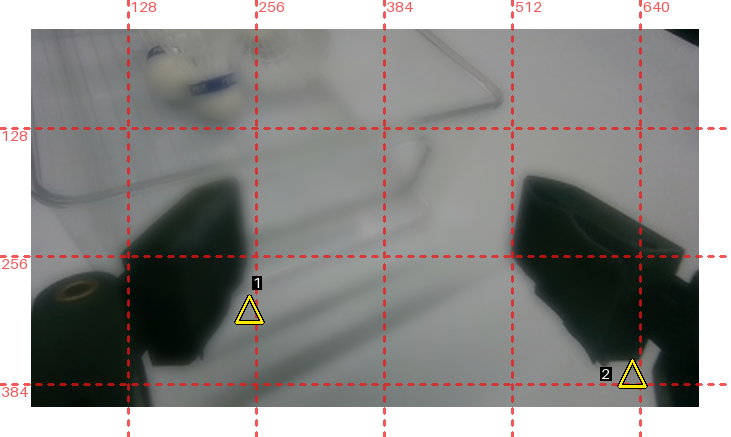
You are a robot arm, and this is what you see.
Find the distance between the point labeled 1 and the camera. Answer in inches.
6.1

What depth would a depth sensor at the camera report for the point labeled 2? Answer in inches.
6.9

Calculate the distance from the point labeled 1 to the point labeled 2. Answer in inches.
7.0

